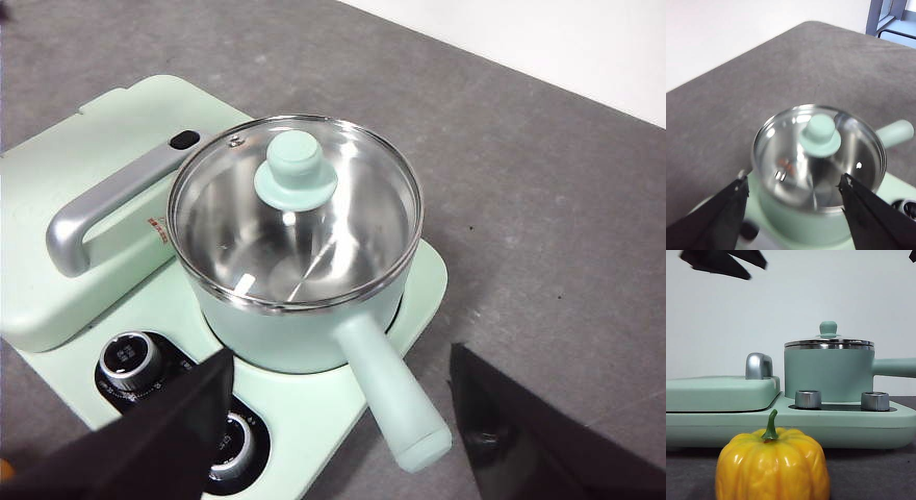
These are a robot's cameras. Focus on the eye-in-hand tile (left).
1. Camera-to-pixel (280, 450) range (metres)? No need to be exact.
0.29
2. What's the z-distance of pixel (470, 405) from the camera (metres)? No need to be exact.
0.10
3. Is it more than 0.16 m from the camera to the steamer at (302, 337)? Answer yes or no.
Yes.
4. I want to know how far pixel (342, 426) is from the steamer at (302, 337). I need it in metres. No need to be exact.
0.07
5. camera-to-pixel (24, 405) minus camera-to-pixel (604, 457) (metres)? No need to be exact.
0.28
6. What depth would a depth sensor at the camera report for pixel (114, 17) (metres)? No need to be exact.
0.70
7. what is distance between pixel (24, 405) and pixel (280, 450)
I need it in metres. No need to be exact.
0.21
8. Next, the distance between pixel (604, 457) and pixel (470, 405). I need it in metres. No need to be exact.
0.03
